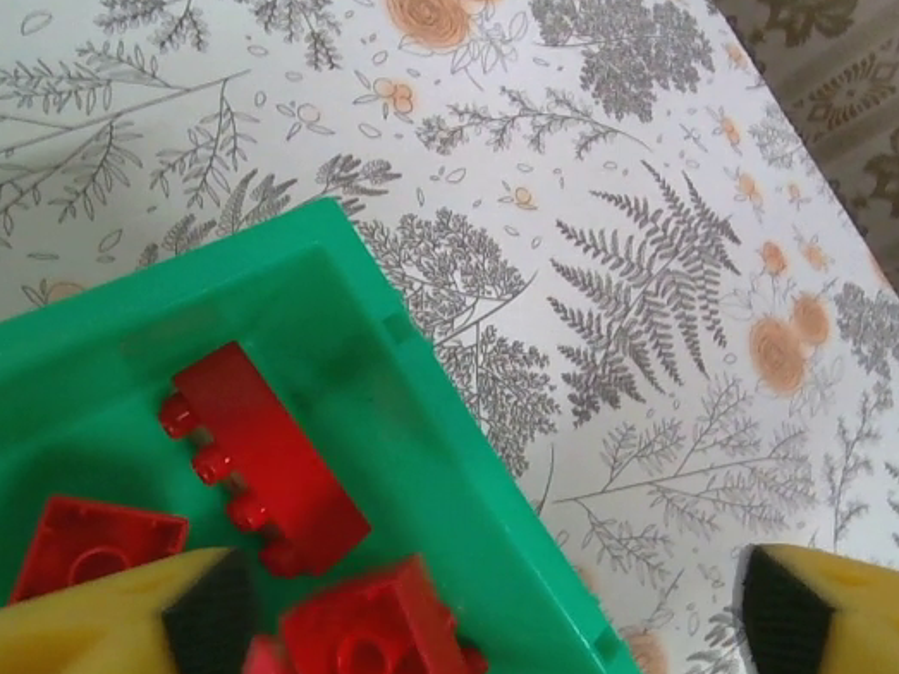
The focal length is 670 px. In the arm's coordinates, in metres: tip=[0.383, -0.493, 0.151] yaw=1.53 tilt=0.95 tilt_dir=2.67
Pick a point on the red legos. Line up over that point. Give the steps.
Red legos: at (263, 461)
Spot straight below the gripper: (329, 588)
Gap right in the image ~ -0.015 m
Gap up in the image ~ 0.031 m
Image right, in the arm's axes = (cos(yaw), sin(yaw)) = (cos(1.53), sin(1.53)) = (0.041, 0.999)
Image up, in the arm's axes = (-sin(yaw), cos(yaw)) = (-0.999, 0.041)
Move = gap right * image right + gap up * image up = -0.015 * (0.041, 0.999) + 0.031 * (-0.999, 0.041) = (-0.032, -0.014) m
Target = tip + move = (0.383, -0.493) + (-0.032, -0.014) = (0.351, -0.507) m
Distance to move = sqrt((-0.032)**2 + (-0.014)**2) = 0.035 m
Lined up before moving (within 0.02 m)? 0.035 >= 0.02, so no
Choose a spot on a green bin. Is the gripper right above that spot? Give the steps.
Green bin: at (446, 418)
Spot straight below the gripper: (329, 588)
Gap right in the image ~ 0.016 m
Gap up in the image ~ 0.036 m
Image right, in the arm's axes = (cos(yaw), sin(yaw)) = (cos(1.53), sin(1.53)) = (0.041, 0.999)
Image up, in the arm's axes = (-sin(yaw), cos(yaw)) = (-0.999, 0.041)
Move = gap right * image right + gap up * image up = 0.016 * (0.041, 0.999) + 0.036 * (-0.999, 0.041) = (-0.035, 0.017) m
Target = tip + move = (0.383, -0.493) + (-0.035, 0.017) = (0.348, -0.476) m
Distance to move = sqrt((-0.035)**2 + 0.017**2) = 0.039 m
Lined up (within 0.02 m)? 0.039 >= 0.02, so no
